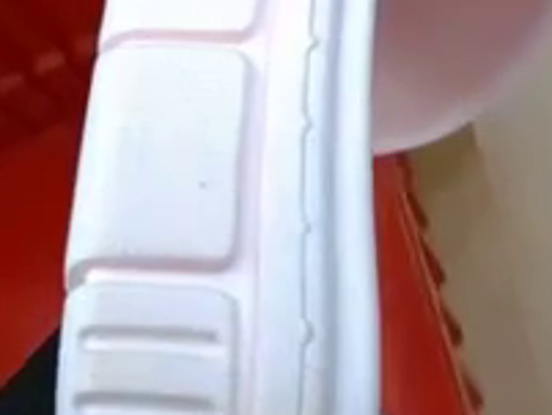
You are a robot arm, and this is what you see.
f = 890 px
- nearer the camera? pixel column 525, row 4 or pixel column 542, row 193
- pixel column 525, row 4
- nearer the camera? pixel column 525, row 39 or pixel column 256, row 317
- pixel column 256, row 317
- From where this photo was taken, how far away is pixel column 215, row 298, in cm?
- 7.2 centimeters
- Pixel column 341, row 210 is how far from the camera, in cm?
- 7.7 centimeters
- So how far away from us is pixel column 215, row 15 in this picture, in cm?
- 7.9 centimeters
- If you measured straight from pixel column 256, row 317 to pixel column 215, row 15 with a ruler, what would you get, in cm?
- 2.7 centimeters
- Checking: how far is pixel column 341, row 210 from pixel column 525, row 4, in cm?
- 12.1 centimeters
